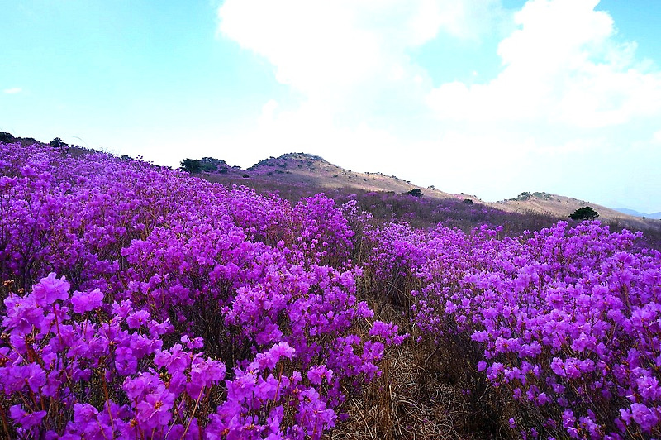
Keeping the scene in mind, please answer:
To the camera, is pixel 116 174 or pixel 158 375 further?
pixel 116 174

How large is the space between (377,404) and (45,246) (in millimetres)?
4011

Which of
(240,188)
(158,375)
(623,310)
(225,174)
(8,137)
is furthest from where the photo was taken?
(225,174)

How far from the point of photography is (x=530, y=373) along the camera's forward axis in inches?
83.0

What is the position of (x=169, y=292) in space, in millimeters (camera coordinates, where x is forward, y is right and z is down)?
(2791, -1368, 615)

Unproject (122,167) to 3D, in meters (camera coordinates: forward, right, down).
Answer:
(8.71, -5.52, -1.39)

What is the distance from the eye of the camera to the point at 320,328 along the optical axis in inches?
103

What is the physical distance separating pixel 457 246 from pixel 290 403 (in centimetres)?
590

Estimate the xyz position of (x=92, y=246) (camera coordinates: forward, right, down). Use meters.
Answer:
(3.73, -2.70, 0.30)

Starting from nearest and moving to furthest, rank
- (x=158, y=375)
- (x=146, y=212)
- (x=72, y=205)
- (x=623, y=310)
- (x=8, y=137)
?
(x=158, y=375) < (x=623, y=310) < (x=72, y=205) < (x=146, y=212) < (x=8, y=137)

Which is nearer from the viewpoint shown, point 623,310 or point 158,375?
point 158,375

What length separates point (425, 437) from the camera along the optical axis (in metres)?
2.87

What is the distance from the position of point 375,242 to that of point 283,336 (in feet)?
16.7

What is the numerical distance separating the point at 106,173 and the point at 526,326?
836 centimetres

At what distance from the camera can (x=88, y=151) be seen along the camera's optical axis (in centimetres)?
1523

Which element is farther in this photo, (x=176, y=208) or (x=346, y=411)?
(x=176, y=208)

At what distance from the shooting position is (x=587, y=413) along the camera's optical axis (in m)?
1.99

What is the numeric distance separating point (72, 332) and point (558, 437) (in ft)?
9.35

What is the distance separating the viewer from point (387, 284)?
19.2 ft

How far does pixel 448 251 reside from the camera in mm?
6117

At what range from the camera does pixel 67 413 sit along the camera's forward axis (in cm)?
148

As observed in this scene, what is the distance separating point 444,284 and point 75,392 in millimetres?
4134

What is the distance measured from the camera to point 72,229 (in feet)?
13.4
